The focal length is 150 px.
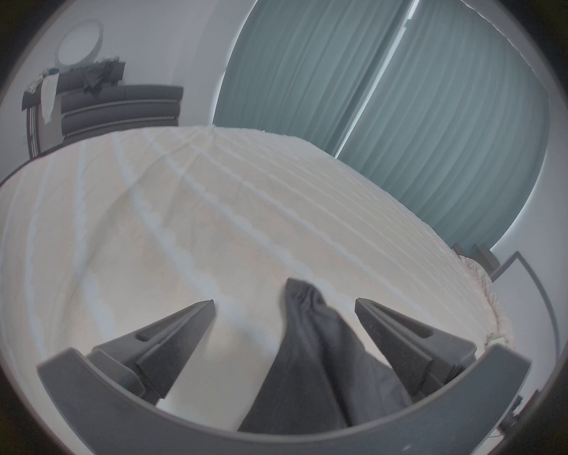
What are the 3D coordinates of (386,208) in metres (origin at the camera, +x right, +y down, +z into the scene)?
(0.392, -0.072, 0.517)

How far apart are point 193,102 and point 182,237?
1.938 metres

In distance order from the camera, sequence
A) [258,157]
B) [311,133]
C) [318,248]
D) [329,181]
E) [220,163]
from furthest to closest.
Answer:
[311,133]
[329,181]
[258,157]
[220,163]
[318,248]

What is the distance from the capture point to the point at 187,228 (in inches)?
5.39

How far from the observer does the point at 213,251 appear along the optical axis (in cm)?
13.1

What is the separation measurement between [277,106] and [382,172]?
1.107m

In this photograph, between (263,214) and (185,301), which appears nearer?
(185,301)

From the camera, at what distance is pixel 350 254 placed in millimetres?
209

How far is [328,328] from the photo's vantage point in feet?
0.357

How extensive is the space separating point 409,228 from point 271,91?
1.580 m

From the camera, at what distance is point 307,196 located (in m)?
0.295

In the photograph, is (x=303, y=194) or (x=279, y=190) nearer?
(x=279, y=190)

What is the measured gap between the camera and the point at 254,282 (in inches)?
4.96

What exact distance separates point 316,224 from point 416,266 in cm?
27.2

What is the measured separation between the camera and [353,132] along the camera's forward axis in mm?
1035

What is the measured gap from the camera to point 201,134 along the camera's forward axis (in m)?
0.355

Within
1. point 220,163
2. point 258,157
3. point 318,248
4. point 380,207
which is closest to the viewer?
point 318,248

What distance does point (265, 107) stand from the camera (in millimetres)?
1273

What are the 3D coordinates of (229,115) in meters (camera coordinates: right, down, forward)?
(-0.625, -1.298, 1.496)

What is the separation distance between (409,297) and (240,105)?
1977 millimetres

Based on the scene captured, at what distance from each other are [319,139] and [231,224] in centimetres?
132.4

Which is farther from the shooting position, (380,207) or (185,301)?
(380,207)

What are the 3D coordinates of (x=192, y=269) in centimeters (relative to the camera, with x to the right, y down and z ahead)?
(-7.3, 3.4, 11.2)
